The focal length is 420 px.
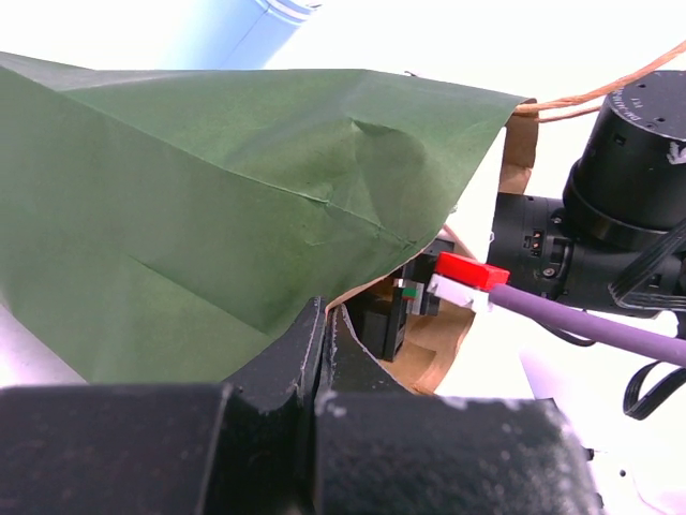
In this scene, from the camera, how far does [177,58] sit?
40.2 centimetres

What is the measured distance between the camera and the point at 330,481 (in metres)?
0.03

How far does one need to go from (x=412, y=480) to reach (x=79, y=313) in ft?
0.70

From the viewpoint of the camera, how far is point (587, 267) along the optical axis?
0.20 metres

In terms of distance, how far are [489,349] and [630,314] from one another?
51.4 cm

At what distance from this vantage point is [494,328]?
0.74m

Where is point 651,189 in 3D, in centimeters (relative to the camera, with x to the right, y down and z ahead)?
(12.3, -2.9, 16.5)

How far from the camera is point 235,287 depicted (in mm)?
157

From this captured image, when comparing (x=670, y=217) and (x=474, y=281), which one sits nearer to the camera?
(x=474, y=281)

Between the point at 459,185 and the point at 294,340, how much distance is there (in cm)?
6.9

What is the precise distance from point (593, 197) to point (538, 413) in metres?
0.18

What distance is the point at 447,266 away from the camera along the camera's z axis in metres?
0.15

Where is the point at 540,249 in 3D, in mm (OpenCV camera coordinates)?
(97, -6, 203)

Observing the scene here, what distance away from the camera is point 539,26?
2.588 feet

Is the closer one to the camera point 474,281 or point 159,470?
point 159,470

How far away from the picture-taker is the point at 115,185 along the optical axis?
0.18m

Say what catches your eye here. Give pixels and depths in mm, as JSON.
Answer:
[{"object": "green bag", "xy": [214, 215], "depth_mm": 156}]
